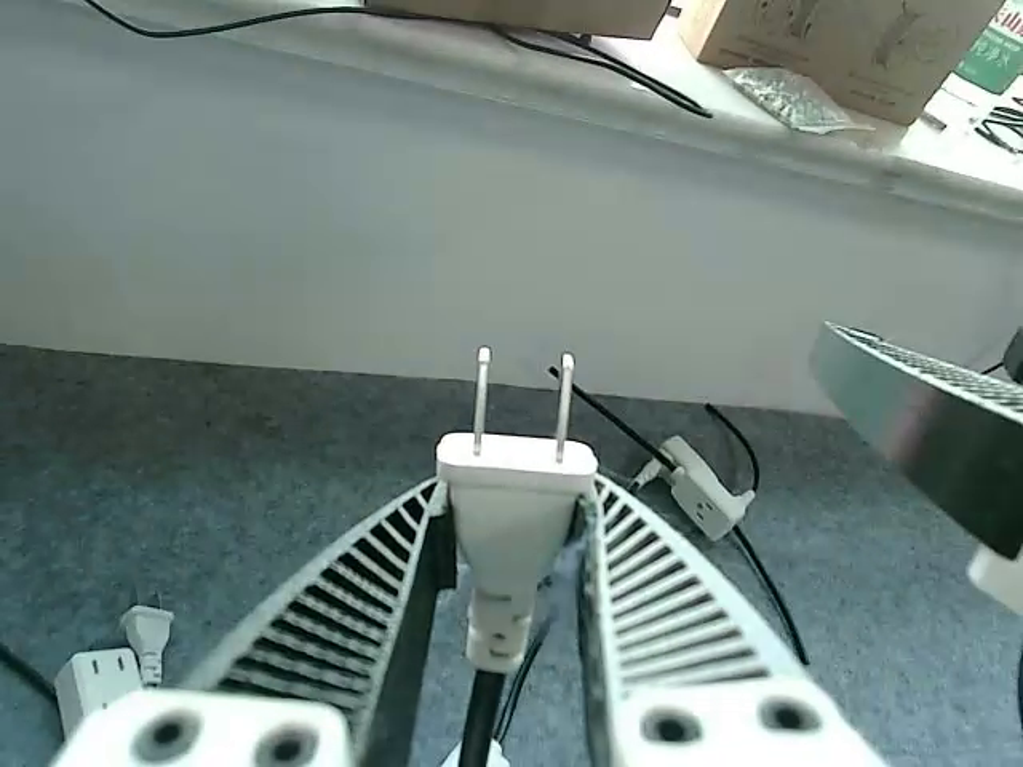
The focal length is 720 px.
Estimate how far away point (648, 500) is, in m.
0.561
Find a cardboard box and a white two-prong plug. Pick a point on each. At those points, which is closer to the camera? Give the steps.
Cardboard box: pixel (879, 55), depth ~ 49.7 cm
White two-prong plug: pixel (517, 486), depth ~ 12.7 cm
Compare the depths: 12.7 < 49.7
Closer to the camera: white two-prong plug
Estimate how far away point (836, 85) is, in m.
0.507
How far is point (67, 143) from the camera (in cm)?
39.9
